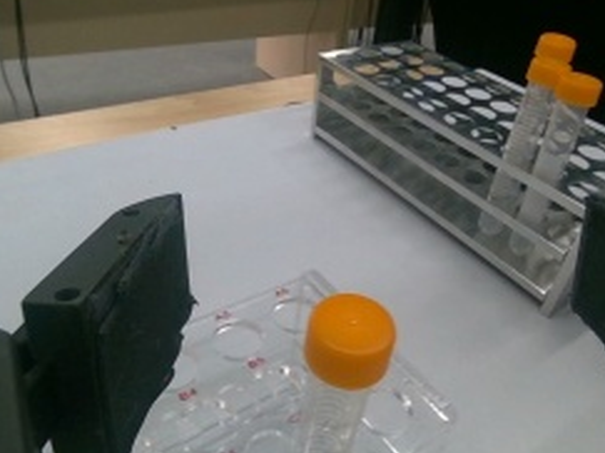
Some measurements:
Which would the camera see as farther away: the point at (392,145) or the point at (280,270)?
the point at (392,145)

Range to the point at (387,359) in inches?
4.9 inches

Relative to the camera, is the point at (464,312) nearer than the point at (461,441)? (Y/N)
N

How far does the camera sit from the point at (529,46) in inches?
49.2 inches

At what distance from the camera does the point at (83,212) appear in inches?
13.8 inches

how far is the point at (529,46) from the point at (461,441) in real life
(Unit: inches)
48.5 inches

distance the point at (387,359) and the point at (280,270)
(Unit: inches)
7.9 inches

